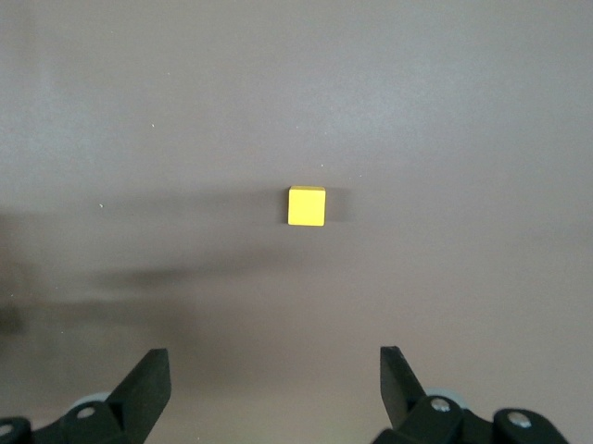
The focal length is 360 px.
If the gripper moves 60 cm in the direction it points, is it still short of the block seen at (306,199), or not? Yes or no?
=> No.
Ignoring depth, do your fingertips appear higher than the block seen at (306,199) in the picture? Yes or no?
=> No.
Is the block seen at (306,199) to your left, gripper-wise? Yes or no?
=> No.
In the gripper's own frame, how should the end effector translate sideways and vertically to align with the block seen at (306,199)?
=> 2.4 cm to the right, then 5.4 cm up.
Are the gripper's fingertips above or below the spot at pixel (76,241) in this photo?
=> Below.
